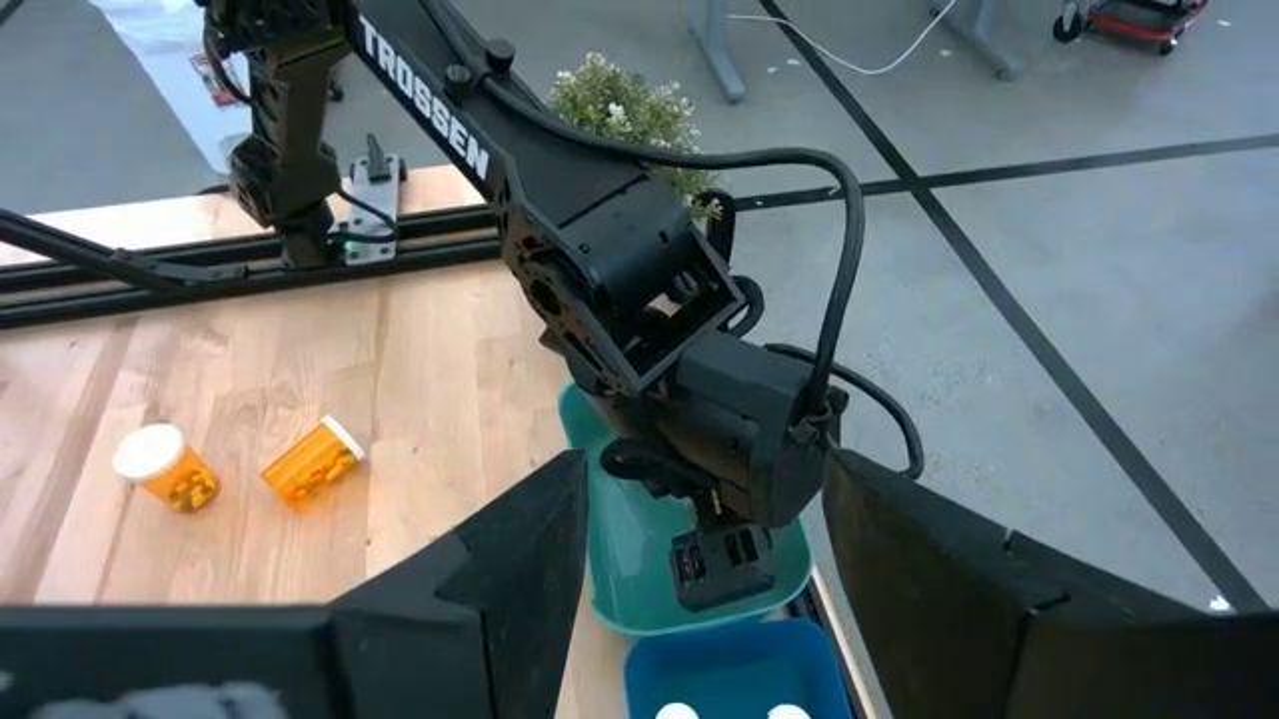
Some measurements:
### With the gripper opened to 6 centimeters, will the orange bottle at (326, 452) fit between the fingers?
yes

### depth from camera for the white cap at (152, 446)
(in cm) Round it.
roughly 47 centimeters

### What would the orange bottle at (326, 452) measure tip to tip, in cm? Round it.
roughly 7 centimeters

